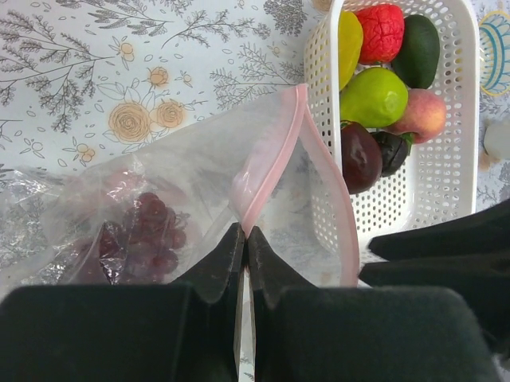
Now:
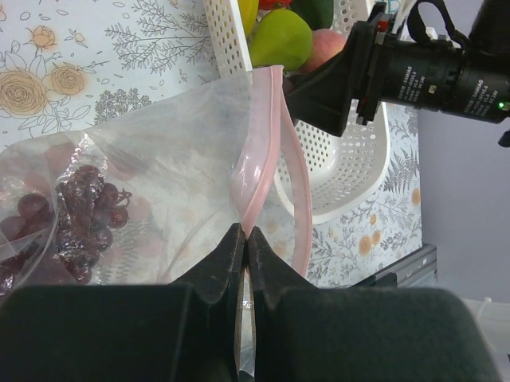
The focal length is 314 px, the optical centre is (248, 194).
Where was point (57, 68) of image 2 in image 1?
[164, 104]
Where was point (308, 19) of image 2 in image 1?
[406, 78]
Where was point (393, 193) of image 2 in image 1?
hidden
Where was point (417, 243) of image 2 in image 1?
hidden
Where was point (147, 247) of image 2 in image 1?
hidden
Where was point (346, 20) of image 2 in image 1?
[448, 82]
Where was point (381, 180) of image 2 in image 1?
hidden
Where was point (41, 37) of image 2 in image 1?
[157, 76]
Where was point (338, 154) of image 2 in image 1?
[412, 215]
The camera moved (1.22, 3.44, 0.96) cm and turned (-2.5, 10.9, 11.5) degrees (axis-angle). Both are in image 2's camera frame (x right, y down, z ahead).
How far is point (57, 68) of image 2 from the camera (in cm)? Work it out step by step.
In image 1: (164, 104)
Lens distortion: small
Without the rotation = (164, 104) rotated by (2.5, -10.9, -11.5) degrees = (75, 108)
Shift in y = 108 - 68 = 40 px
Pixels from centre = 108 - 194 = -86 px
Depth = (focal length * move down - pixels from centre * move ahead) / shift = (314 * 3.44 - (-86) * 0.96) / 40 = (1080.16 - (-82.56)) / 40 = 1162.72 / 40 = 29.1 cm
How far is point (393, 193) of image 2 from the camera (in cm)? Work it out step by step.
In image 1: hidden, so can't triangulate
Estimated depth ~ 64.5 cm
